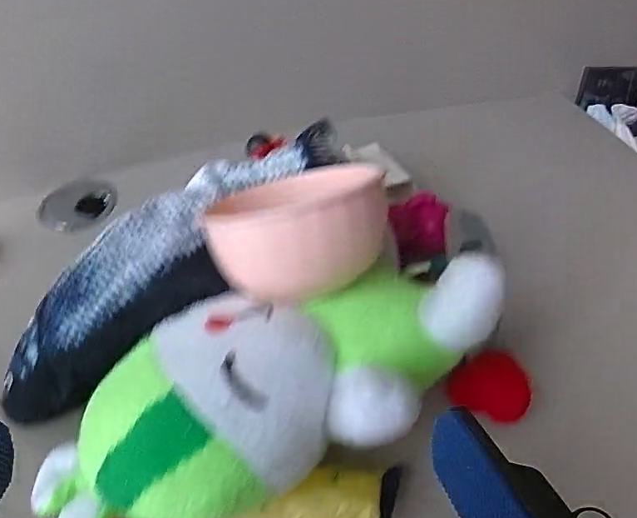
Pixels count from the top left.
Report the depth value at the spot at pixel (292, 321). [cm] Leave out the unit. 19.9
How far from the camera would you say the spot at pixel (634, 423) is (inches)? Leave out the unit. 10.2
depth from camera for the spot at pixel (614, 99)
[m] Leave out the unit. 0.629
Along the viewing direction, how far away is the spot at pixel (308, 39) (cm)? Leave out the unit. 40.5
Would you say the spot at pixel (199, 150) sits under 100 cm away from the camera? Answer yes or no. Yes.
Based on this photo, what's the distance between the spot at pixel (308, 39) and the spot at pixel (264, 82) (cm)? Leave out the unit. 5.4
